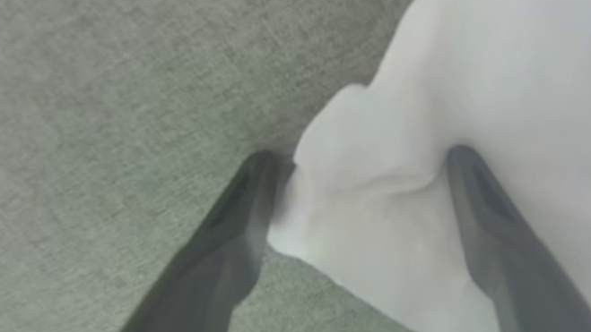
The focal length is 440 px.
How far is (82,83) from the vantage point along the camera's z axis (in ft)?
0.34

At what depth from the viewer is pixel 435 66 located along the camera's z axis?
0.251ft

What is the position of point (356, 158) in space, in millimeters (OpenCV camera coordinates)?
(12, -1, 88)

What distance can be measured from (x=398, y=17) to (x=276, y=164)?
40 mm

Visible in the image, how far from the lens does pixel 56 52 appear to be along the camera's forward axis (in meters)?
0.10

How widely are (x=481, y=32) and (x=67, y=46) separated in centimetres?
8.6

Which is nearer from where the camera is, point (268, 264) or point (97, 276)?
point (268, 264)

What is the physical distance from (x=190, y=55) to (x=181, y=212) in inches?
1.49

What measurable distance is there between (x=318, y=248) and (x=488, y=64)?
54 mm

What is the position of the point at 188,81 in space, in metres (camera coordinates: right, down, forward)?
(-0.022, -0.018, 0.096)

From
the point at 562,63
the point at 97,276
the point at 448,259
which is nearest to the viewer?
the point at 562,63

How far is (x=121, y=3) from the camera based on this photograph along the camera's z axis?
0.09 meters

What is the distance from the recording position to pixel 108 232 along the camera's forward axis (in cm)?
12.1

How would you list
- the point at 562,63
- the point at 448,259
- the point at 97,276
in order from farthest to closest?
the point at 97,276
the point at 448,259
the point at 562,63

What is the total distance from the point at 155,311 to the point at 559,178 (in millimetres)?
75

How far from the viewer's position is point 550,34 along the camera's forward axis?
0.07m

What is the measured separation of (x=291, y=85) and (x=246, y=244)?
31 mm

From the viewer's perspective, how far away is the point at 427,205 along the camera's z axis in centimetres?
9.0

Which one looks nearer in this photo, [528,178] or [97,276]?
[528,178]

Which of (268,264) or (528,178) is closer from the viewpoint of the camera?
(528,178)

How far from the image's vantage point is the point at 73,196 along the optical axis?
0.12 m

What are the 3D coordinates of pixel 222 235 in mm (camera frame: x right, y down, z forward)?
(-12, 12, 82)

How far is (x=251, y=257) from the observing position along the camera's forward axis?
8.6cm
